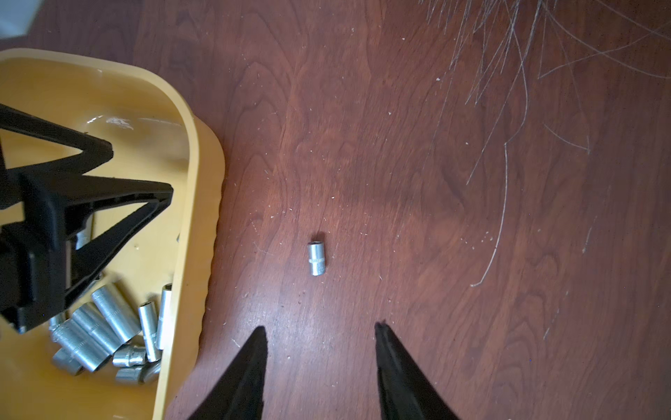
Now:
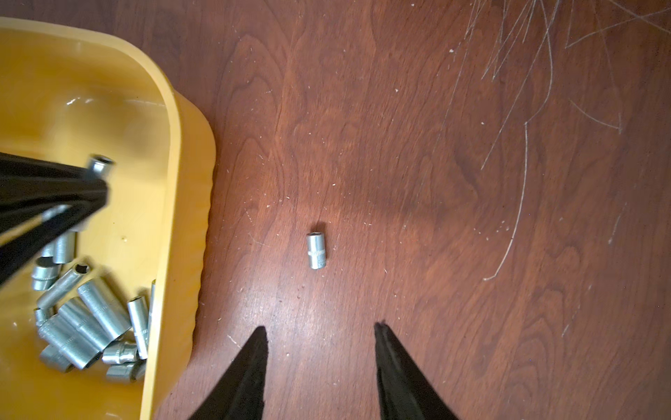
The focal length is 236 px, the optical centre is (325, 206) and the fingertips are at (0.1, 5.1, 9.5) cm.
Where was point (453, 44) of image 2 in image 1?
[439, 73]
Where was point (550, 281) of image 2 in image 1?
[531, 287]
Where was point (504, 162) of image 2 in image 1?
[487, 178]
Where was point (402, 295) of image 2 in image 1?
[396, 300]
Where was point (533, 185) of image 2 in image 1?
[513, 199]
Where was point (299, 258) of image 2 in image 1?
[300, 265]
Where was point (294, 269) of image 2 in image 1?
[295, 276]
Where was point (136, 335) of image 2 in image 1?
[146, 339]
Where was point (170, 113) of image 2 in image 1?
[189, 133]
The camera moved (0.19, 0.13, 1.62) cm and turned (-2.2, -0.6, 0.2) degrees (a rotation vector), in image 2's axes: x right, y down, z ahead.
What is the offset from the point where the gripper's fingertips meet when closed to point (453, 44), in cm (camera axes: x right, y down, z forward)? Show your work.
Same point in image 1: (439, 73)
Lens distortion: small
Without the rotation = (439, 73) rotated by (2.2, 0.6, -0.2) degrees = (444, 60)
Disparity in y = 60 - 44 = 16 px
Pixels from centre = 60 - 206 = -146 px
Depth = (focal length * move down - pixels from centre * move ahead) / disparity = (236 * 0.13 - (-146) * 1.62) / 16 = (30.68 - (-236.52)) / 16 = 267.2 / 16 = 16.7 cm
Right of the camera ≈ 9.1 cm
Down from the camera ≈ -10.7 cm
From the fingertips = (right, down, depth) - fingertips = (9.1, -10.7, 16.7) - (0.1, 5.1, 9.5) = (9.0, -15.8, 7.2) cm
Between the fingers? no
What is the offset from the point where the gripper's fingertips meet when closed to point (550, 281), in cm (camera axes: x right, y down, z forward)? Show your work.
Same point in image 1: (531, 287)
Lens distortion: small
Without the rotation = (531, 287) rotated by (2.2, 0.6, -0.2) degrees = (533, 277)
Disparity in x = 533 - 550 = -17 px
Pixels from centre = 533 - 325 = 208 px
Depth = (focal length * move right - pixels from centre * move ahead) / disparity = (236 * 0.19 - 208 * 1.62) / (-17) = (44.84 - 336.96) / (-17) = -292.12 / (-17) = 17.2 cm
Right of the camera ≈ 16.5 cm
Down from the camera ≈ 5.1 cm
From the fingertips = (right, down, depth) - fingertips = (16.5, 5.1, 17.2) - (0.1, 5.1, 9.5) = (16.4, 0.0, 7.7) cm
Between the fingers? no
